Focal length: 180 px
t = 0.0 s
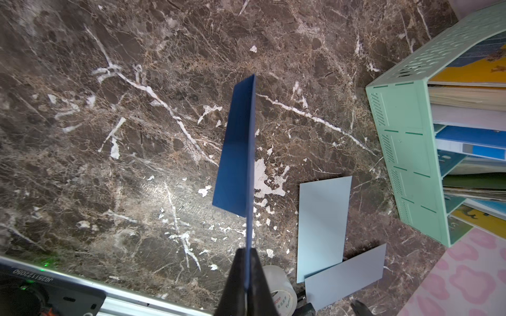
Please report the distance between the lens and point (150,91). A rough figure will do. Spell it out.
Twenty-four centimetres.
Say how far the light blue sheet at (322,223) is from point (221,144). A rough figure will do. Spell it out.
Twenty-six centimetres.
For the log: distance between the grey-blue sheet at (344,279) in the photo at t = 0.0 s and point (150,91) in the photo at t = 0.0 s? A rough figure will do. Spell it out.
Fifty-three centimetres.
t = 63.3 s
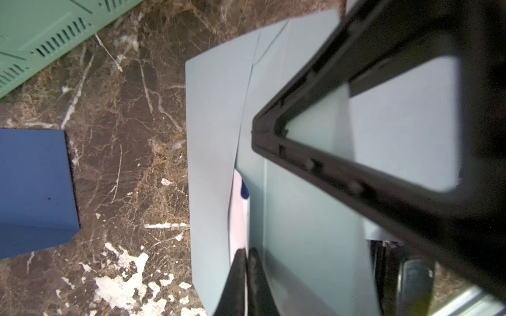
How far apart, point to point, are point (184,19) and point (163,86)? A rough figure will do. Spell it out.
Six centimetres.
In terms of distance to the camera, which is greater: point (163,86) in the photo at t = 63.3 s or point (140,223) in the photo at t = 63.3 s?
Point (140,223) in the photo at t = 63.3 s.
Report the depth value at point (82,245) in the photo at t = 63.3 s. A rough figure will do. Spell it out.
Twenty-one centimetres.
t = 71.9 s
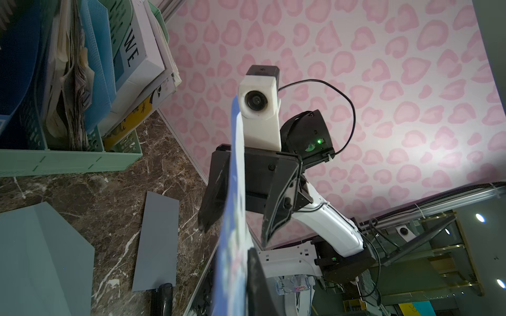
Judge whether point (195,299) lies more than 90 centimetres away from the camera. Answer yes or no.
No.
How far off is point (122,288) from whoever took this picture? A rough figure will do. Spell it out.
Thirty-seven centimetres.
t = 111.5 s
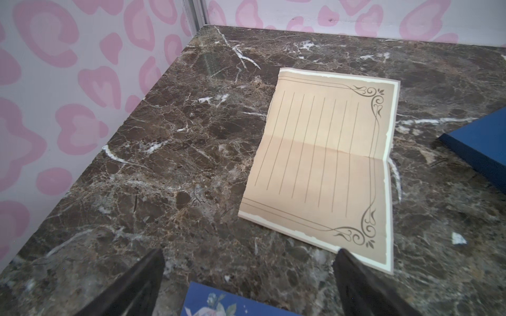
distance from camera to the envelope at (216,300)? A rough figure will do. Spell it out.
Thirteen centimetres.
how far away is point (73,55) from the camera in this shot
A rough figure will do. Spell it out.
Twenty-two centimetres.
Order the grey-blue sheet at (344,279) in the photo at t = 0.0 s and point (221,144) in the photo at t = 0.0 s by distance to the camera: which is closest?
Point (221,144) in the photo at t = 0.0 s.
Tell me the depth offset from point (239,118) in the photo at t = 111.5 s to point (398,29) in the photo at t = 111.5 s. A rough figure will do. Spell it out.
Seven centimetres.
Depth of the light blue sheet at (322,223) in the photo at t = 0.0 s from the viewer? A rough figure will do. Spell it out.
Thirty-six centimetres.
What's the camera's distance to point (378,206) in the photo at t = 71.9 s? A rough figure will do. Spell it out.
Sixty-nine centimetres.
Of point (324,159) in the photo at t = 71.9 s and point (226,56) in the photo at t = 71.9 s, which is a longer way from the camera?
Point (226,56) in the photo at t = 71.9 s.
